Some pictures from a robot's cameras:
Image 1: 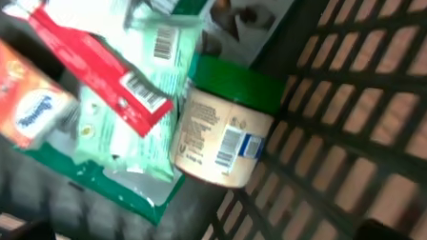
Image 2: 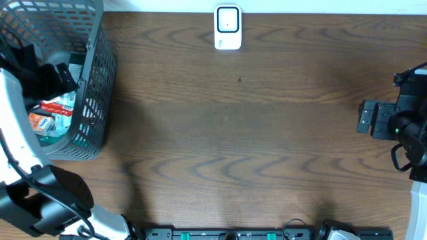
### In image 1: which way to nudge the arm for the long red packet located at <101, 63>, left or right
Left

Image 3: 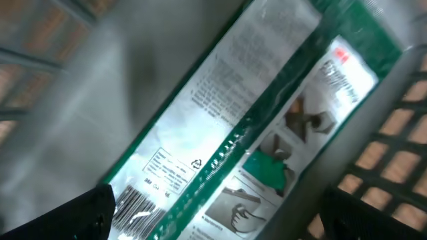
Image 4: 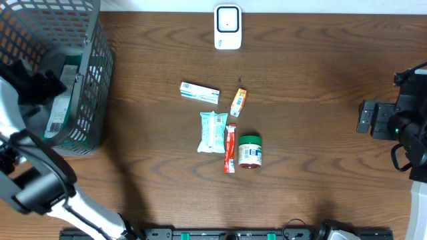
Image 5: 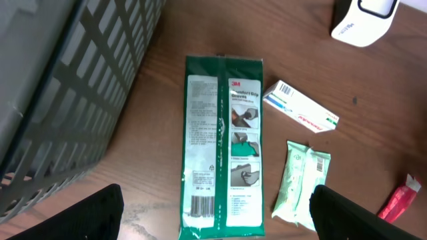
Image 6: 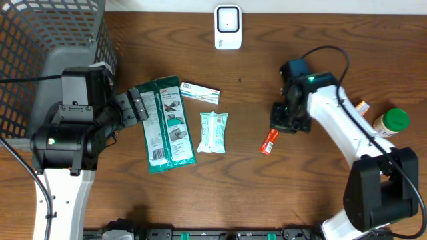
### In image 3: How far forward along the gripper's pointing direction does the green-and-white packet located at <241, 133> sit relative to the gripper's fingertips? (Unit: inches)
3.3 inches

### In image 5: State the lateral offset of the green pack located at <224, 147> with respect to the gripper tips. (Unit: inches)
0.6 inches to the right

